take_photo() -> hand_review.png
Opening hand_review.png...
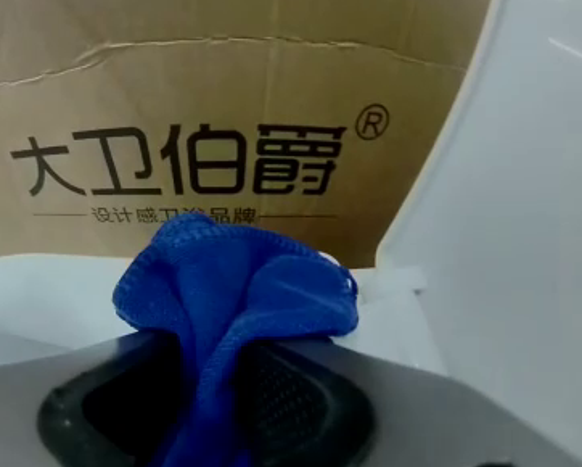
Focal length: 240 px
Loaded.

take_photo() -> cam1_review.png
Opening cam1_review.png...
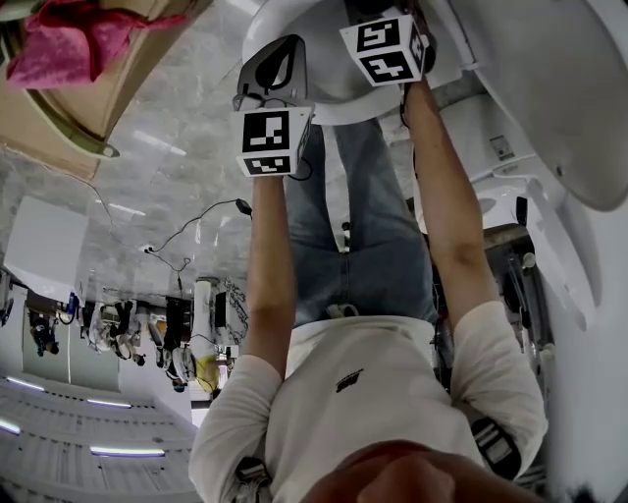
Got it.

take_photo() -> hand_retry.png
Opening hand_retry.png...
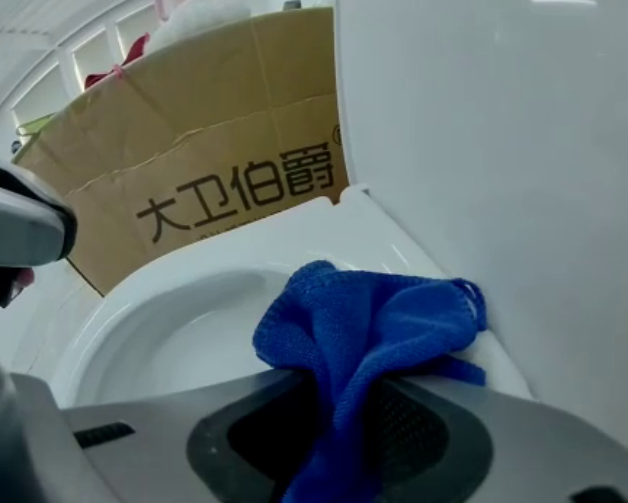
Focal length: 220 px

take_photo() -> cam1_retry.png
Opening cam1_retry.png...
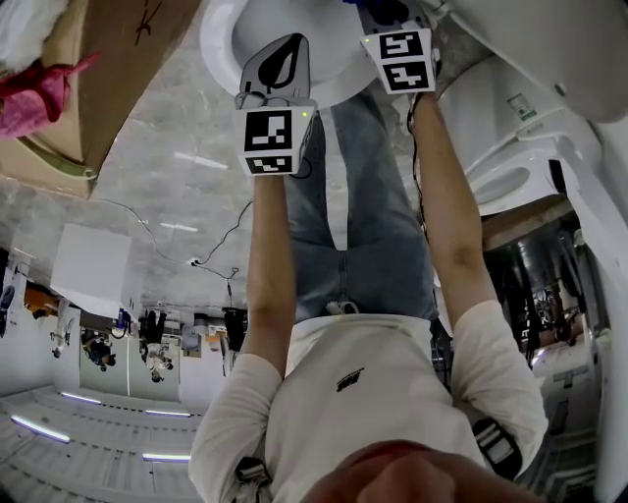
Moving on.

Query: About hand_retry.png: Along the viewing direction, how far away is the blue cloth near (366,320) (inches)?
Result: about 4.1 inches
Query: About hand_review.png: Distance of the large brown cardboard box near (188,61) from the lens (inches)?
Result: about 5.6 inches
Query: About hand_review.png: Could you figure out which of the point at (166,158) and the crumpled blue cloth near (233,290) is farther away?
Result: the point at (166,158)
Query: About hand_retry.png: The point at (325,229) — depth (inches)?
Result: about 8.8 inches
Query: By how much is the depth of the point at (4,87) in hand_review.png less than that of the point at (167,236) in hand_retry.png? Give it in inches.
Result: 10.9 inches
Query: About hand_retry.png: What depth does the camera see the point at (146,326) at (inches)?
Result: about 9.6 inches
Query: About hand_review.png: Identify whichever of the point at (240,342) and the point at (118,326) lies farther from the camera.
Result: the point at (118,326)
